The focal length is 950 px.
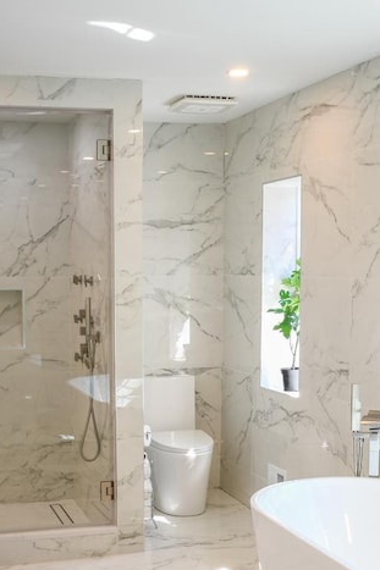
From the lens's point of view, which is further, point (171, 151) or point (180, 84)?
point (171, 151)

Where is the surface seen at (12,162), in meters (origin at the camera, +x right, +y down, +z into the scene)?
(-0.93, -0.64, 5.04)

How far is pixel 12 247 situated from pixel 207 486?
2.01 metres

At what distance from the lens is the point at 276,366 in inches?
230

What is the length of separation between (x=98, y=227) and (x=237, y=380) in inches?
63.3

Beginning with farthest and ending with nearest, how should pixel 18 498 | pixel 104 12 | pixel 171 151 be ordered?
1. pixel 171 151
2. pixel 18 498
3. pixel 104 12

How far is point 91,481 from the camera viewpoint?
5.17m

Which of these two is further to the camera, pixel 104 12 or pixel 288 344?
pixel 288 344

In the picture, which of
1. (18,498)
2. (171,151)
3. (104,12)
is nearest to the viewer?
(104,12)

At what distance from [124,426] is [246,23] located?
2.25m

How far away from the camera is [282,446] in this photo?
545cm

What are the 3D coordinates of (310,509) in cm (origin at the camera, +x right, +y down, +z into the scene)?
(52, 96, 400)

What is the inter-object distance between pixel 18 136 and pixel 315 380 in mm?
2025

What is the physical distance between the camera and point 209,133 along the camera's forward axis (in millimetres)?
6445

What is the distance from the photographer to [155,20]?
3.82 meters

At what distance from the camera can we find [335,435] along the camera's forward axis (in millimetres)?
4832

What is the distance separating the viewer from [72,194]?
515cm

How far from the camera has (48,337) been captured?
5175 mm

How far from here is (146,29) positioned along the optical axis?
156 inches

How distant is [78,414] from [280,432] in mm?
1183

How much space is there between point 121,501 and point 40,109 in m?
2.12

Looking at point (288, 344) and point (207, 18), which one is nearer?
point (207, 18)

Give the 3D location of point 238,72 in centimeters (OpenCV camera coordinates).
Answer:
(24, -105, 482)
